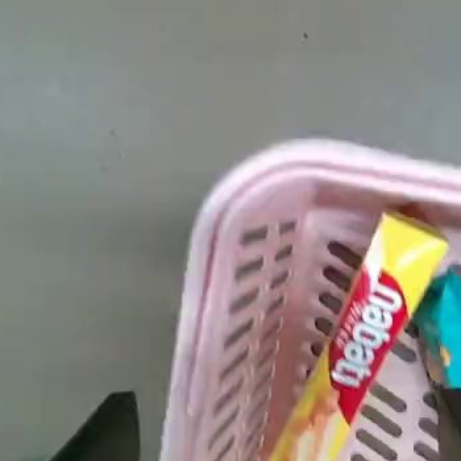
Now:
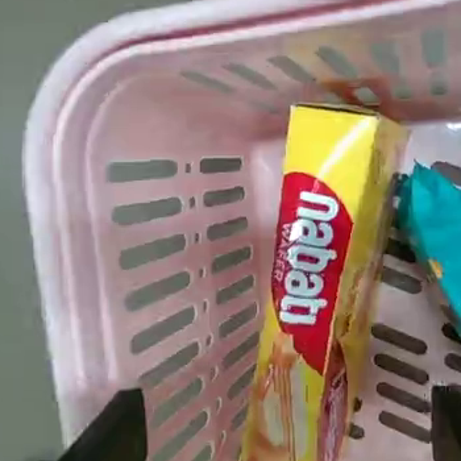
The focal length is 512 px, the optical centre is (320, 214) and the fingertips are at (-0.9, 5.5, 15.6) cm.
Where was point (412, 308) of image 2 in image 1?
[404, 375]
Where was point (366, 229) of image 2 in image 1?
[409, 318]
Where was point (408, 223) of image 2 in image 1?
[433, 315]
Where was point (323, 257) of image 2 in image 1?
[379, 337]
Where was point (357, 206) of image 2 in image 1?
[413, 304]
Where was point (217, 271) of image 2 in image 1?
[266, 316]
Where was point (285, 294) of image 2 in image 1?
[341, 358]
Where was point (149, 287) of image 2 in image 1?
[236, 330]
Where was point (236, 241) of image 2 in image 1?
[280, 291]
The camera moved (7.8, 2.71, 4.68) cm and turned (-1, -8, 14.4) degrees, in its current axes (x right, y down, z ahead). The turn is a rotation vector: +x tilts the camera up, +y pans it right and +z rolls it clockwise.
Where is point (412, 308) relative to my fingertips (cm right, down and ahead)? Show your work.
Match in image 1: (404, 375)
Lens distortion: small
Without the rotation = (404, 375) rotated by (1, 8, -14.4) degrees = (516, 335)
Shift in x = 516 - 412 = 104 px
Pixels from centre = 516 - 320 = 196 px
Depth = (focal length * move right - pixels from centre * move ahead) / shift = (512 * 7.8 - 196 * 4.68) / 104 = (3993.6 - 917.28) / 104 = 3076.32 / 104 = 29.6 cm
Right of the camera = (x - centre x) * depth / focal length = (412 - 320) * 29.6 / 512 = 5.3 cm
Down from the camera = (y - centre y) * depth / focal length = (308 - 214) * 29.6 / 512 = 5.4 cm
Offset = (right, down, depth) - fingertips = (5.3, 5.4, 29.6) - (-0.9, 5.5, 15.6) = (6.2, -0.1, 14.0) cm
Is that point where the fingertips would close? no
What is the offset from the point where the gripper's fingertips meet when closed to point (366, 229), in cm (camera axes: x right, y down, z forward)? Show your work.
Match in image 1: (409, 318)
Lens distortion: small
Without the rotation = (409, 318) rotated by (1, 8, -14.4) degrees = (507, 277)
Shift in x = 507 - 366 = 141 px
Pixels from centre = 507 - 320 = 187 px
Depth = (focal length * move right - pixels from centre * move ahead) / shift = (512 * 7.8 - 187 * 4.68) / 141 = (3993.6 - 875.16) / 141 = 3118.44 / 141 = 22.1 cm
Right of the camera = (x - centre x) * depth / focal length = (366 - 320) * 22.1 / 512 = 2.0 cm
Down from the camera = (y - centre y) * depth / focal length = (229 - 214) * 22.1 / 512 = 0.6 cm
Offset = (right, down, depth) - fingertips = (2.0, 0.6, 22.1) - (-0.9, 5.5, 15.6) = (2.9, -4.9, 6.5) cm
Is that point where the fingertips would close? no
